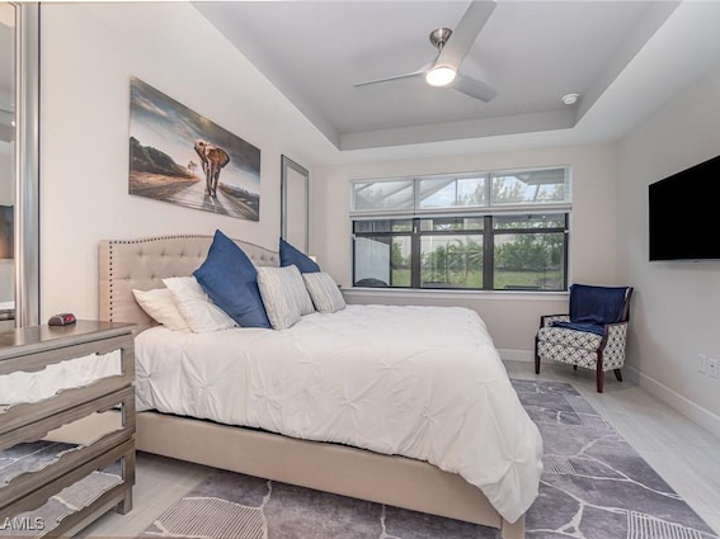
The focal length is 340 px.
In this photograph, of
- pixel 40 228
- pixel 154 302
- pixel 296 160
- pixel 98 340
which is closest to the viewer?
pixel 98 340

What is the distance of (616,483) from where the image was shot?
1775 millimetres

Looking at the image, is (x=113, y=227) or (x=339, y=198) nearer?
(x=113, y=227)

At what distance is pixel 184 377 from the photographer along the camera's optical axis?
5.91 ft

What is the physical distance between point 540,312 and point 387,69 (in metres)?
3.16

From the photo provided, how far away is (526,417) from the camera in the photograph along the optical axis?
1369 mm

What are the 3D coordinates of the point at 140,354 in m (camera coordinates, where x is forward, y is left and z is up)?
(1.89, 1.20, -0.46)

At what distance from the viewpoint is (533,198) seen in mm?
4174

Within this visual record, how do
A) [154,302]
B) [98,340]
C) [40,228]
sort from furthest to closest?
[154,302] → [40,228] → [98,340]

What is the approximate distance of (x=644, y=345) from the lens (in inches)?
127

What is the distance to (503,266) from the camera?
14.2 ft

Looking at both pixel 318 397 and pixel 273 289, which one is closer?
pixel 318 397

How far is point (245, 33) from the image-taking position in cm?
238

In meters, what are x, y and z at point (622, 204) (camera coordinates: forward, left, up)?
(3.67, -2.83, 0.70)

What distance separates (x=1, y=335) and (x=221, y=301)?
3.08 ft

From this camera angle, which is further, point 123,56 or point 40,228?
point 123,56

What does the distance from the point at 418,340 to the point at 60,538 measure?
1.58m

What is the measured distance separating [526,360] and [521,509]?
318 cm

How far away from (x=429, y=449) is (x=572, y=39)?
2.93m

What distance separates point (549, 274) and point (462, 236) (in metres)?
1.13

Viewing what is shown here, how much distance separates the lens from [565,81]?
305 centimetres

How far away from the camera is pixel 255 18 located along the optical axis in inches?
88.9

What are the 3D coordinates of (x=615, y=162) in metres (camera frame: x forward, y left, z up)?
(3.85, -2.88, 1.20)
